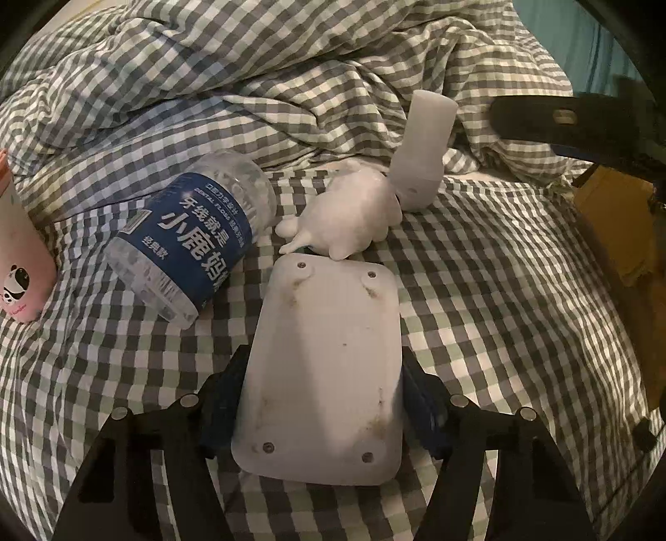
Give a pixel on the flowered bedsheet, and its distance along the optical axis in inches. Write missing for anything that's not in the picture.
missing
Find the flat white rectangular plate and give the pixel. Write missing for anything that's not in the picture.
(328, 366)
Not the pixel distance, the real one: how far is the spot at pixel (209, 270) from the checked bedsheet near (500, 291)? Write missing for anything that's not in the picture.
Roughly 7.2 inches.
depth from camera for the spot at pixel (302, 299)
Roughly 4.6 inches.
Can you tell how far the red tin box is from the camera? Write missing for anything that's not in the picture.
missing
